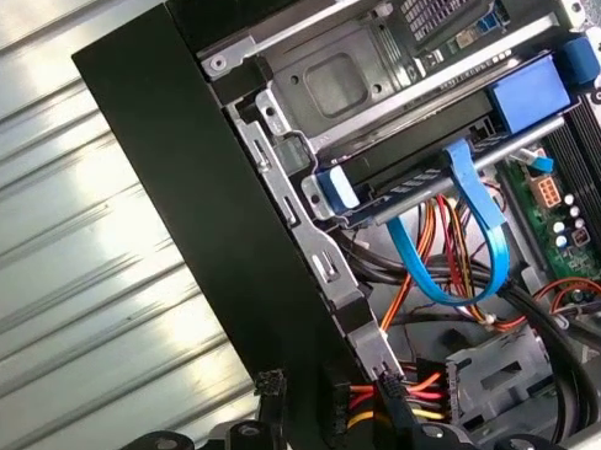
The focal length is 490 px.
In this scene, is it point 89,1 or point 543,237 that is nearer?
point 89,1

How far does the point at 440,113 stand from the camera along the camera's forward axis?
19.1 centimetres

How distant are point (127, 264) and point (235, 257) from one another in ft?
0.660

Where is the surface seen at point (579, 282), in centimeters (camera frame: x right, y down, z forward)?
(19.1, 3.9, 33.5)

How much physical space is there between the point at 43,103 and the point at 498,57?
291mm

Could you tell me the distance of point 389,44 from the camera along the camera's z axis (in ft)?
1.111

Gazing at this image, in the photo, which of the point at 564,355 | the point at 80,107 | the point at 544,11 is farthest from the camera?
the point at 80,107

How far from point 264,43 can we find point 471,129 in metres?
0.088

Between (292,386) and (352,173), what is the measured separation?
8.2cm

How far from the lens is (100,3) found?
325 mm

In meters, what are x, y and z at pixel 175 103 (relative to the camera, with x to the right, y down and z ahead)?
(-0.042, -0.041, 0.162)

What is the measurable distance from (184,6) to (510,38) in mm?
125

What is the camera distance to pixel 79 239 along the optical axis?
1.113 ft

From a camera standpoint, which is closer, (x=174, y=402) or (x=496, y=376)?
(x=496, y=376)

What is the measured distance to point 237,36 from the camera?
0.165m

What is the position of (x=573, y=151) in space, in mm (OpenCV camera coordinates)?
(190, -51, 338)

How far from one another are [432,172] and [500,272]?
0.150ft

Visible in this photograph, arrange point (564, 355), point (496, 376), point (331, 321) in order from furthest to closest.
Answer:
point (496, 376) → point (564, 355) → point (331, 321)

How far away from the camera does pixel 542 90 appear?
0.620ft

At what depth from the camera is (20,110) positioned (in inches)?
12.92

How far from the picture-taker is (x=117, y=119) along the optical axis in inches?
6.34

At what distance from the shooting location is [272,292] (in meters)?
0.172
